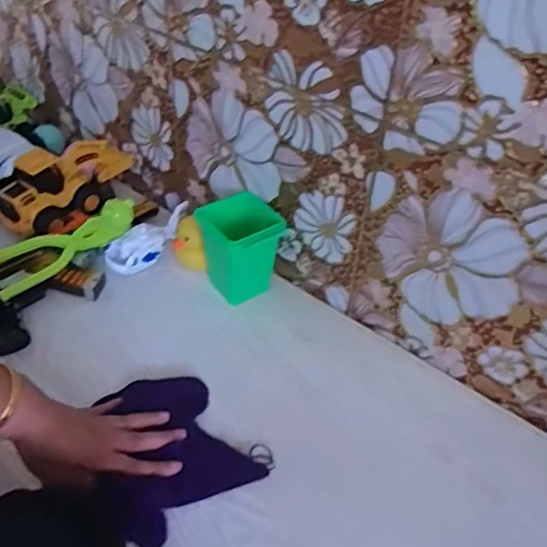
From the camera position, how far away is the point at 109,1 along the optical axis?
2.365 ft

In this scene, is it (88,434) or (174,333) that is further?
(174,333)

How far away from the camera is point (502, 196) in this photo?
509 millimetres

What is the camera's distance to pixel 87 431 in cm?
52.1

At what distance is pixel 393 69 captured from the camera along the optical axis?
0.52 meters

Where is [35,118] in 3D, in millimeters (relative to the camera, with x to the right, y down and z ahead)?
(-411, -268, 998)

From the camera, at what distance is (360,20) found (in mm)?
514

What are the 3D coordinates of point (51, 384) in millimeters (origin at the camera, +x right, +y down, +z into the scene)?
(-250, 125, 642)

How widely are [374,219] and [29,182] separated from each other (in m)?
0.47

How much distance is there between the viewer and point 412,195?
572 mm

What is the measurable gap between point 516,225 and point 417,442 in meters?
0.24

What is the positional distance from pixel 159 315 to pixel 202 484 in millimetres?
238

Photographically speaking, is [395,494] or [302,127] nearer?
[395,494]

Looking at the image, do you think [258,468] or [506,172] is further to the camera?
[258,468]

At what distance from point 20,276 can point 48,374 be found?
13.7 cm

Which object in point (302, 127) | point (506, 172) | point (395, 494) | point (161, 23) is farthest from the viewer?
point (161, 23)

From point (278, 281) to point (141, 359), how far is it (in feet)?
0.68

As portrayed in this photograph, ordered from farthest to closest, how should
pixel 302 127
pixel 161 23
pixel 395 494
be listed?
pixel 161 23, pixel 302 127, pixel 395 494

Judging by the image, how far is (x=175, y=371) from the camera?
660 millimetres

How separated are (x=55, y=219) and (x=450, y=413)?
56.9 centimetres

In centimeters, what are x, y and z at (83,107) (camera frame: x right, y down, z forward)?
(-29.2, -25.5, 88.5)

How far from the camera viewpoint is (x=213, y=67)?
662mm

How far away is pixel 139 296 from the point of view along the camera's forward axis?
737 millimetres
